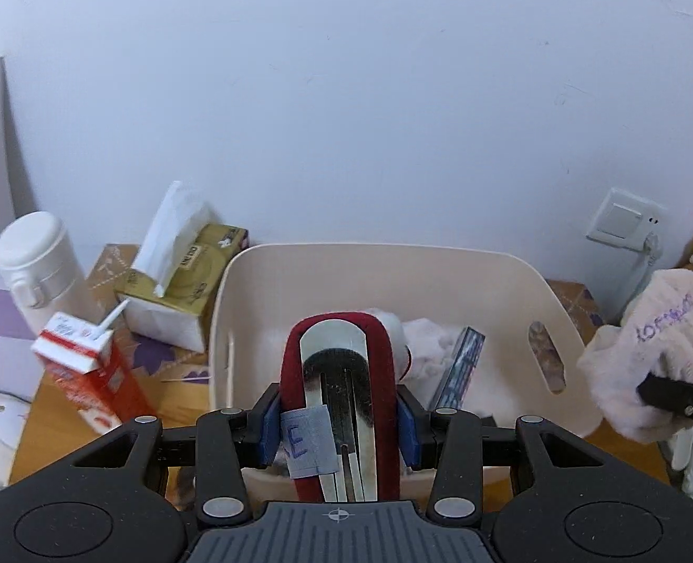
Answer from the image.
Looking at this photo, is the red-and-white drink carton near (89,371) or the white wall near (341,87) farther from where the picture was taken?
Answer:
The white wall.
The gold tissue box near (183,292) — depth in metres?
Answer:
0.355 metres.
Quick one: the wooden tabletop near (33,429) or the white lidded flask near (39,266), which is farther out from the camera?
Answer:
The wooden tabletop.
Determine the distance from the spot at pixel (234,128) to the white wall near (341,87). Give it in metres.
Answer:
0.122 metres.
Verify: the wall switch near (622,219) has smaller depth from the camera than the spot at pixel (143,75). Yes or no?
Answer:
No.
